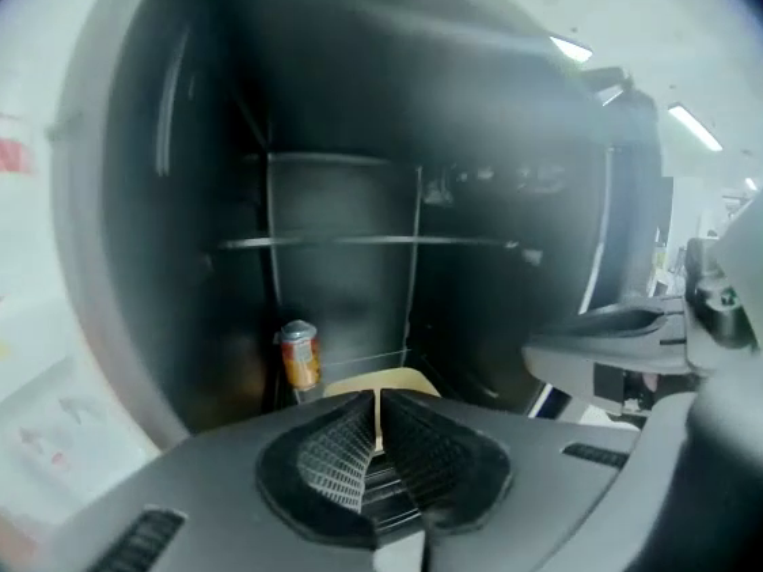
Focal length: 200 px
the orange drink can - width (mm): 57
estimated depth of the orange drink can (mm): 305
